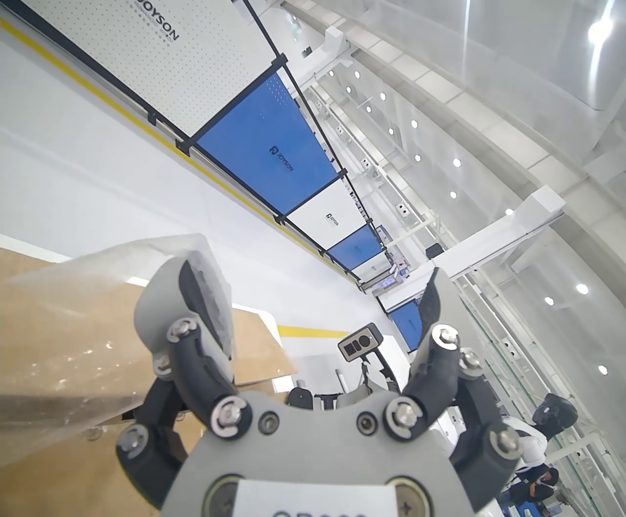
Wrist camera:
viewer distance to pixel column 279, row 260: 266cm
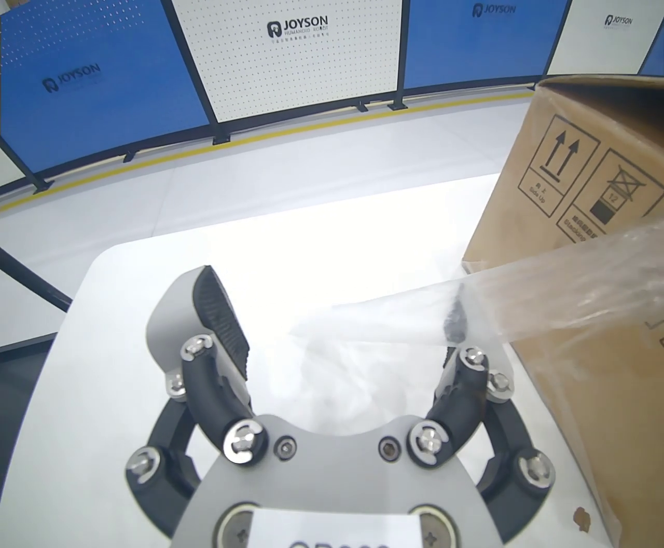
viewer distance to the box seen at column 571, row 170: 12cm
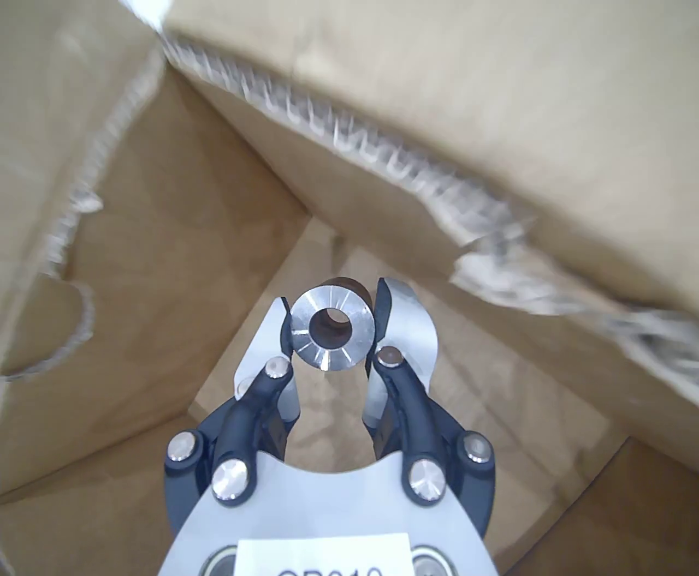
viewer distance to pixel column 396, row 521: 6cm
